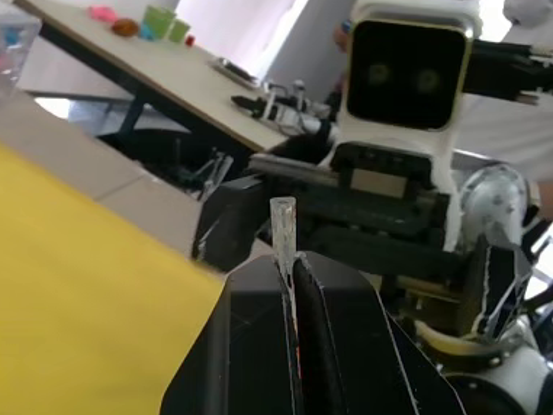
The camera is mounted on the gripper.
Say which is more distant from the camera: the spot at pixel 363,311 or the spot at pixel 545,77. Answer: The spot at pixel 545,77.
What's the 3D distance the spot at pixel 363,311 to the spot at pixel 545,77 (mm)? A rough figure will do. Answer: 165 millimeters.
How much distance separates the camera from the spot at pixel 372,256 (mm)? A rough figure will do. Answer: 205 millimeters.
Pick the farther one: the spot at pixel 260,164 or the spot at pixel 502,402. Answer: The spot at pixel 502,402.
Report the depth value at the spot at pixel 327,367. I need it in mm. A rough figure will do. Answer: 66 millimeters.
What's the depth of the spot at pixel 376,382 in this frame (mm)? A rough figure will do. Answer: 64 millimeters.
